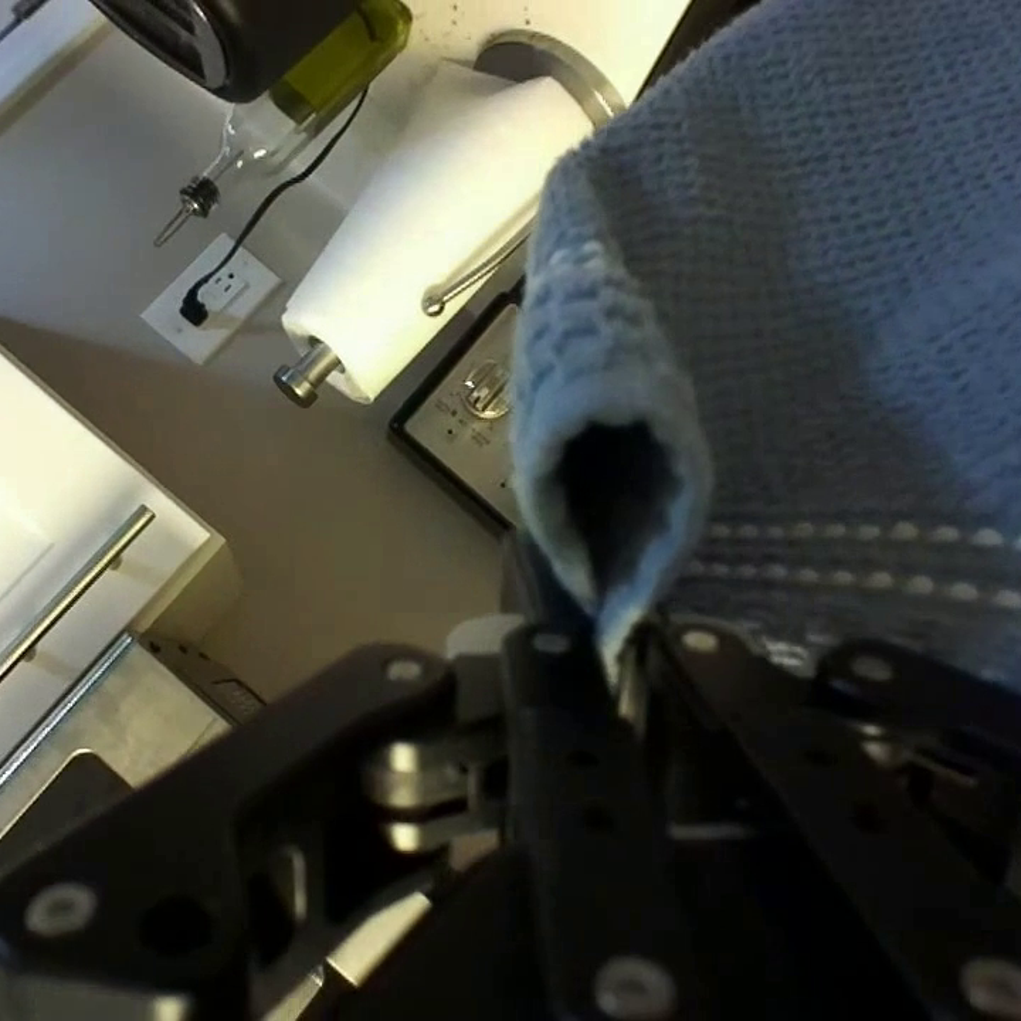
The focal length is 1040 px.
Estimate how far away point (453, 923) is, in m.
0.09
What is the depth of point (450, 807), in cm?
12.4
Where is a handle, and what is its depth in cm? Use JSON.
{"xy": [136, 522], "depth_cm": 62.6}
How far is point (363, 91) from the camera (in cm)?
97.3
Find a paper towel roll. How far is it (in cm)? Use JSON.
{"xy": [445, 203], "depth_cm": 81.1}
